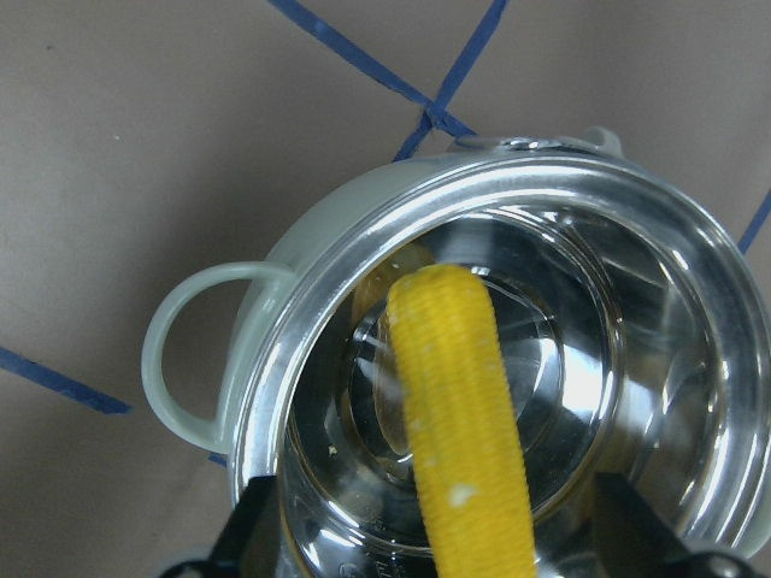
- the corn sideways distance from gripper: right by 16 millimeters
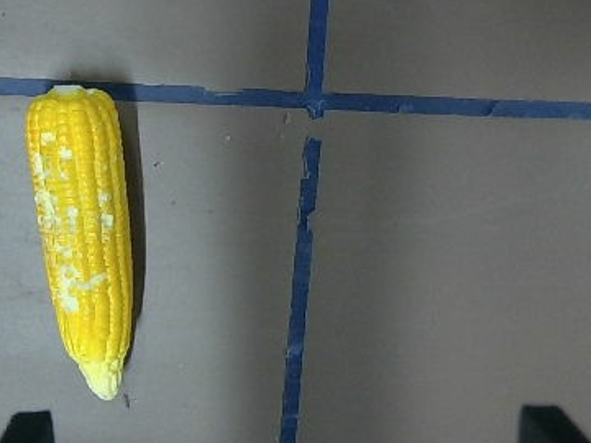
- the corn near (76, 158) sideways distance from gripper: left by 88 millimeters
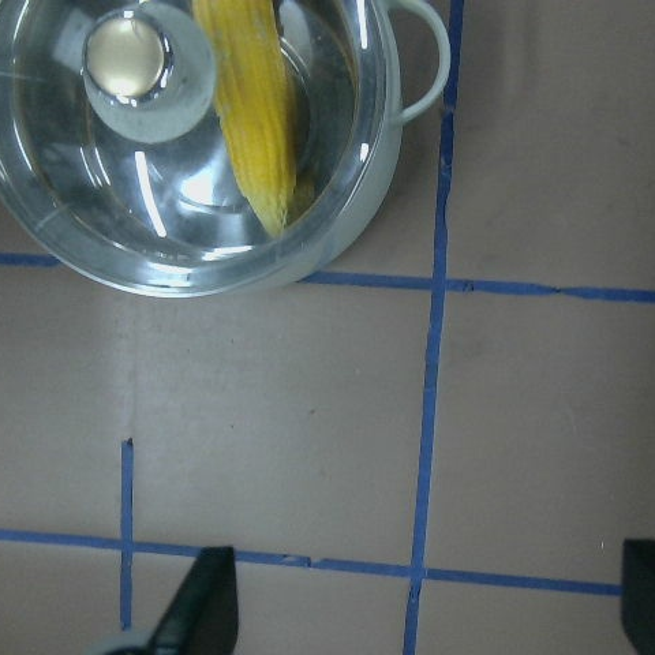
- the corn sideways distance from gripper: left by 89 millimeters
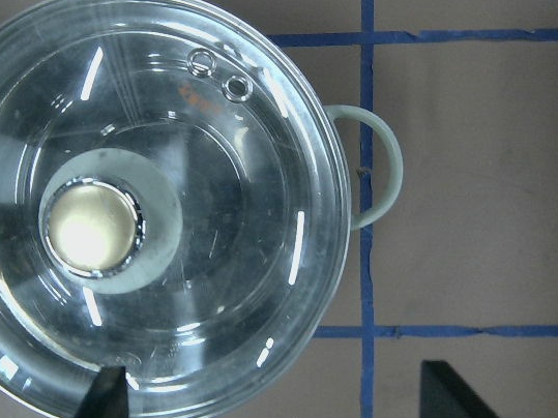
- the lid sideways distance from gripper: left by 60 millimeters
